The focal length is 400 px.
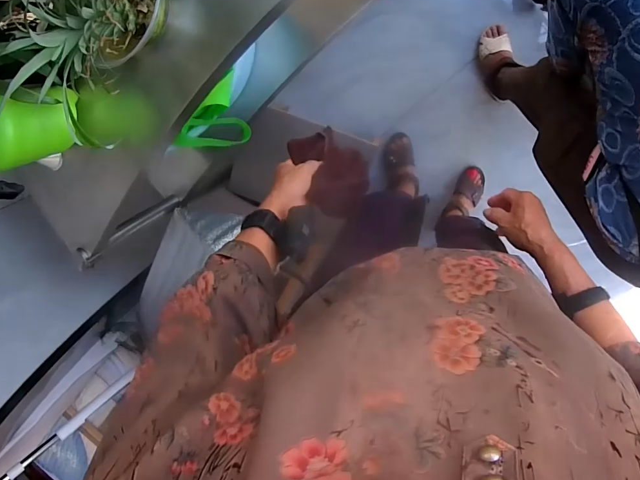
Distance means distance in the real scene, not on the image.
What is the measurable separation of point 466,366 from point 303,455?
11.3 cm

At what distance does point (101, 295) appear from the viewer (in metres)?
0.96

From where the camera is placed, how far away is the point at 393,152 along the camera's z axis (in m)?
1.18

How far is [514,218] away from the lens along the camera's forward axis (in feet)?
1.52

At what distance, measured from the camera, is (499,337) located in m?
0.24

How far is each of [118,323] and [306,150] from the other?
1057 mm

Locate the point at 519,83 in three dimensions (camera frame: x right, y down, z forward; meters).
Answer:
(0.441, -0.358, 0.766)

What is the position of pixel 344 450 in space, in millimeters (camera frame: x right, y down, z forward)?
(8, 104, 176)

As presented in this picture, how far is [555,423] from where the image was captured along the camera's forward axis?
0.563 feet

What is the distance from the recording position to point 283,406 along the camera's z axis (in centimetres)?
19.5

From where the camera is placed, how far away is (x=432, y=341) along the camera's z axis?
9.51 inches

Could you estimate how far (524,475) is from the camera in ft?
0.49

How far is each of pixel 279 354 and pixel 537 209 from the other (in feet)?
1.27

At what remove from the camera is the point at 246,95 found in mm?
784

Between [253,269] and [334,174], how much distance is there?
0.23 m

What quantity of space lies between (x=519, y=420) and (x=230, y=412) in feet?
0.53

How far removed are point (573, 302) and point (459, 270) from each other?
175mm

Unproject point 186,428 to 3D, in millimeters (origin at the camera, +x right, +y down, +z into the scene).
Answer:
(-73, 96, 181)
